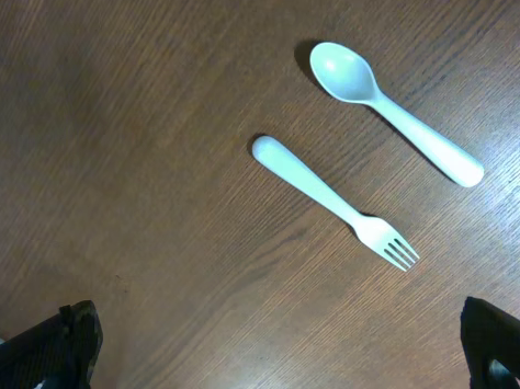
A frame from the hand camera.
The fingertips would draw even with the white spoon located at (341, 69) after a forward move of 19.9 centimetres.
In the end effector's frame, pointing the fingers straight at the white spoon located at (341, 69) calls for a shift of 5.0 centimetres right and 4.4 centimetres up.
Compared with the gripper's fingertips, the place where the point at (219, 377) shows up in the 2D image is lower.
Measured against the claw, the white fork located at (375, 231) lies right.
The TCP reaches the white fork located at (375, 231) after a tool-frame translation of 8.5 centimetres right, 8.1 centimetres down and 18.0 centimetres forward.
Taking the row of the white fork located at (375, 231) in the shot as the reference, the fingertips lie below it.
